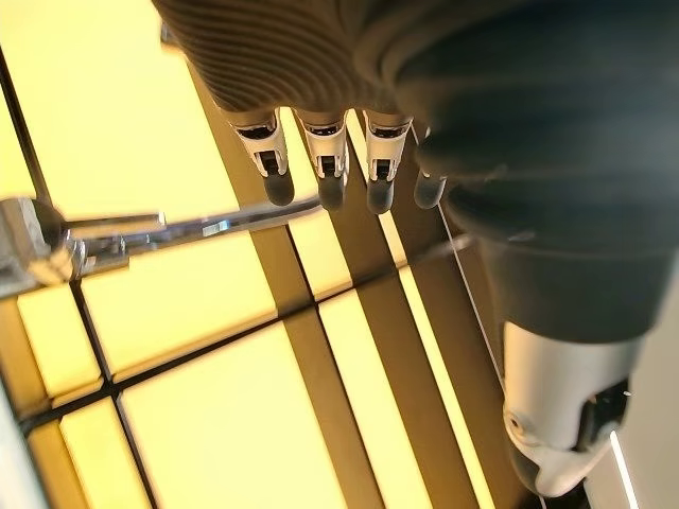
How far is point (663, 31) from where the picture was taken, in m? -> The camera is 0.041 meters from point (663, 31).
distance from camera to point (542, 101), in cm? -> Point (542, 101) sits about 4.8 centimeters away.
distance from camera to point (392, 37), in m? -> 0.054 meters.
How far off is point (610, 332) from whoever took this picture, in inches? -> 2.5 inches, roughly.
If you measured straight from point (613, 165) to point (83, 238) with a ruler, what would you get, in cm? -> I get 30.9 centimeters.
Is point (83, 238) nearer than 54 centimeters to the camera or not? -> yes
